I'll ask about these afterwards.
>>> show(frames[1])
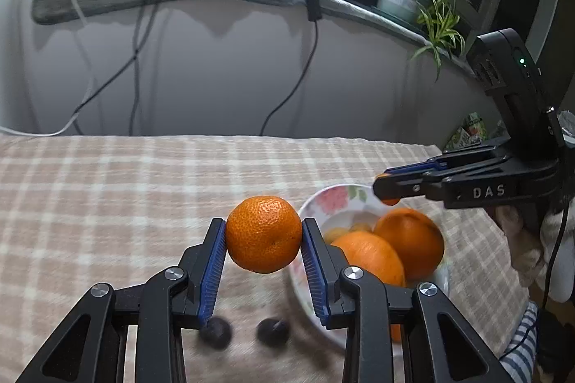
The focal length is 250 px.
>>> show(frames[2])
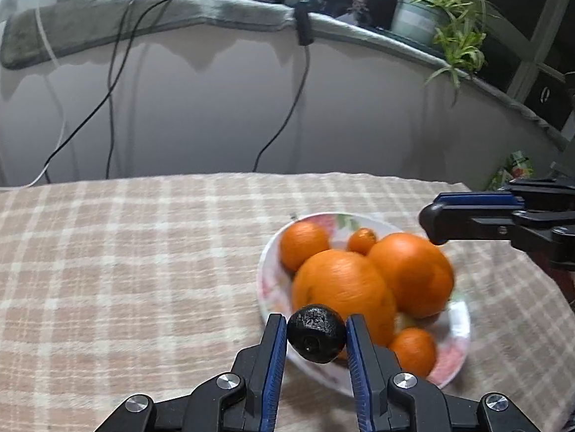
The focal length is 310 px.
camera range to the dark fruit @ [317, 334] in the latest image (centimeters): 12.0
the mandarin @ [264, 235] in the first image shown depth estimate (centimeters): 10.6
